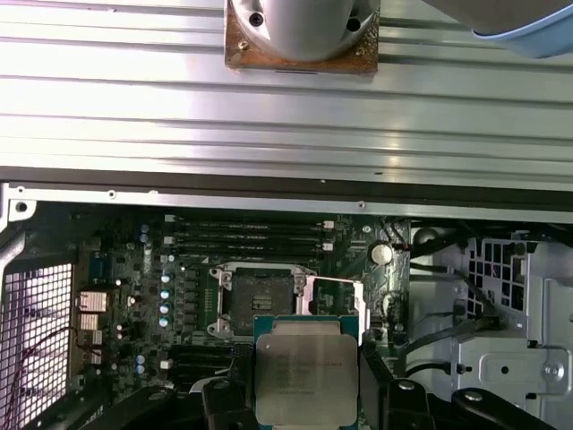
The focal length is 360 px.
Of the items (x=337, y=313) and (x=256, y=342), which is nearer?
(x=256, y=342)

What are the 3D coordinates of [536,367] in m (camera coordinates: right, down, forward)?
(0.190, 0.112, 0.265)

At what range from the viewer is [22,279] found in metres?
0.239

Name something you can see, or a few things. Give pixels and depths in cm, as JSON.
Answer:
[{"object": "cpu", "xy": [304, 369], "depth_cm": 14.8}]

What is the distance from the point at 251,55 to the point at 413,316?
0.313 m

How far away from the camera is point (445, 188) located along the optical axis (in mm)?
198

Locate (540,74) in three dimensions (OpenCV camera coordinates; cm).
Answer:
(27.6, -15.5, 37.9)

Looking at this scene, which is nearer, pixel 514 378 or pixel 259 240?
pixel 514 378

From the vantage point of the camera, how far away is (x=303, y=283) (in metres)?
0.336

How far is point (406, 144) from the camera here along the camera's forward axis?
37.4 cm

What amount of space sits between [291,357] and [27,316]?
0.207 meters

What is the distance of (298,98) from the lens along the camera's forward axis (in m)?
0.372

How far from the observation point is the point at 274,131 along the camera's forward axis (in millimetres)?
371

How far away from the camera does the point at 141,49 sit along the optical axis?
0.368 meters

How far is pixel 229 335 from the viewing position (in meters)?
0.340

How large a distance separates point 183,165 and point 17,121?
0.178 metres

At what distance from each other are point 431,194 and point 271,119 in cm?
21.8

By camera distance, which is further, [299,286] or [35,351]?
[299,286]
